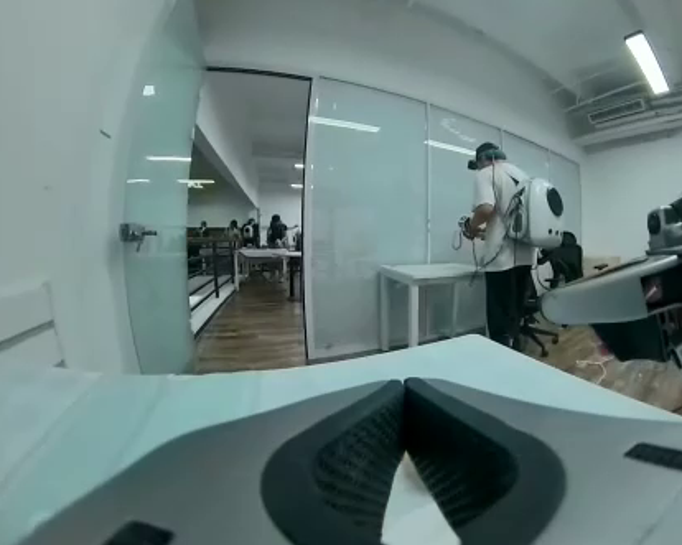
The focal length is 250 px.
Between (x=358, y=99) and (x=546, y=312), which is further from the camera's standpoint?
(x=358, y=99)

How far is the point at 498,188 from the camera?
3.966ft

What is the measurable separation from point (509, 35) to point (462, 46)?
61.3cm

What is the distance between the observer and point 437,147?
203.6 cm

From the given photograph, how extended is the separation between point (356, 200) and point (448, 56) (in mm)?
1961

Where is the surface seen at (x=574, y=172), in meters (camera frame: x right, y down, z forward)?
(3.508, -1.542, 2.559)

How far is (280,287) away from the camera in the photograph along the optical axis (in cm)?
460.4

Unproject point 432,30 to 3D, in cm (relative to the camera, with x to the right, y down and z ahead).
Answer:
(82.2, -259.3, 182.7)

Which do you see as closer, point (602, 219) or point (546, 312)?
point (546, 312)

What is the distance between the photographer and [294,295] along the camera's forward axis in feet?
13.084

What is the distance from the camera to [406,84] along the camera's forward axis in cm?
189.6

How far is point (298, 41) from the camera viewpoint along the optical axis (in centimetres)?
166.2

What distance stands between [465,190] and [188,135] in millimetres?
2392

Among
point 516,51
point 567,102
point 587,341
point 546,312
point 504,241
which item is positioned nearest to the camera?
point 546,312

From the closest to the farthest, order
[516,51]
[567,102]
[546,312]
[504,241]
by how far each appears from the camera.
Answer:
[546,312] → [504,241] → [516,51] → [567,102]

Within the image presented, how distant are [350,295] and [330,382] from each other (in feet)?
5.516

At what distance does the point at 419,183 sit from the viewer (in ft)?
6.696

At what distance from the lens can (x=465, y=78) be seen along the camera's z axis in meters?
1.997

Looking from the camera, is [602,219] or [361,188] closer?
[361,188]

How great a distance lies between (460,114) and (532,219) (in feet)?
5.302

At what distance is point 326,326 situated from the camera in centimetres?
202.9

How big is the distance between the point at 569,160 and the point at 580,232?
118.7 cm

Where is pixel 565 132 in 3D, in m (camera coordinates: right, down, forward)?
(3.325, -2.156, 2.439)
